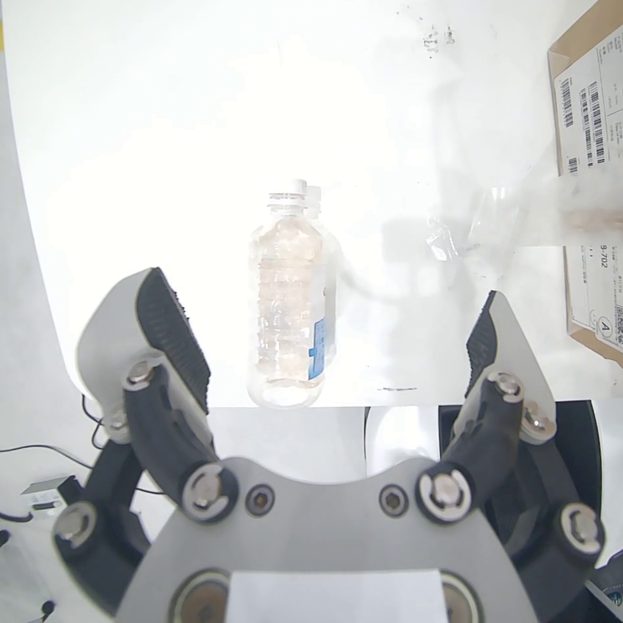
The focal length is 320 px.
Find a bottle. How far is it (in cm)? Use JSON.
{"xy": [287, 250], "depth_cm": 23.5}
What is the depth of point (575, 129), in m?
0.22
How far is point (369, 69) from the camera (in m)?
0.25
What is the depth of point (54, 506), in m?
1.09
